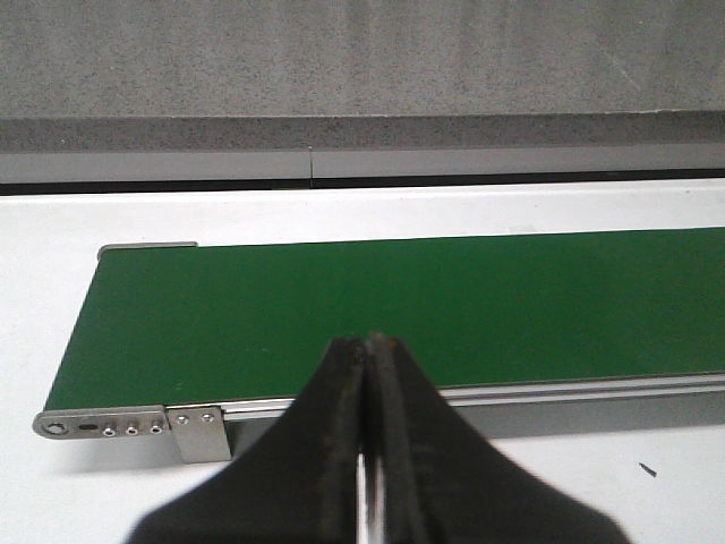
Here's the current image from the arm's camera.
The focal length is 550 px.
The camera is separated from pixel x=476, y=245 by 47.6 cm.
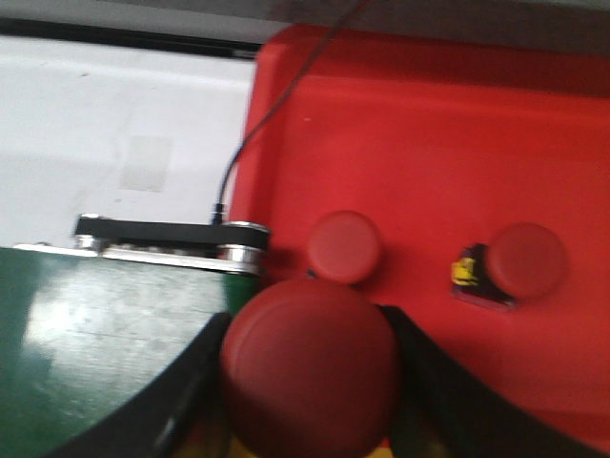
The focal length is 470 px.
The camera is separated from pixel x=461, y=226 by 31.0 cm.
